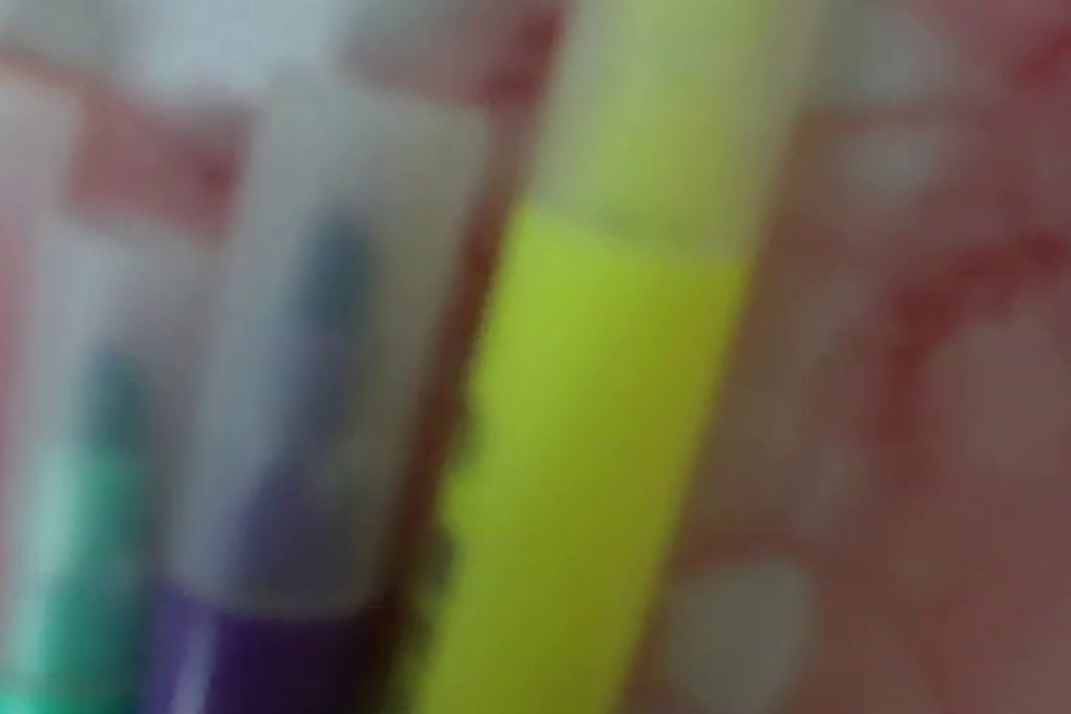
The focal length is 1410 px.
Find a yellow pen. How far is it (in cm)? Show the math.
Position in the image: (692, 34)
Edges: (462, 432), (684, 493)
Size in pixels = sqrt((684 - 462)^2 + (493 - 432)^2) = 230 px
Real size ≈ 1.4 cm
Depth = focal length * real size / size in pixels = 1410 * 1.4 / 230 = 8.6 cm
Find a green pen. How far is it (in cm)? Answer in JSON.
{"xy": [115, 307], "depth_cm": 9.9}
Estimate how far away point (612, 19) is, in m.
0.083
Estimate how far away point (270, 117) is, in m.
0.099
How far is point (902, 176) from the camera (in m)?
0.089
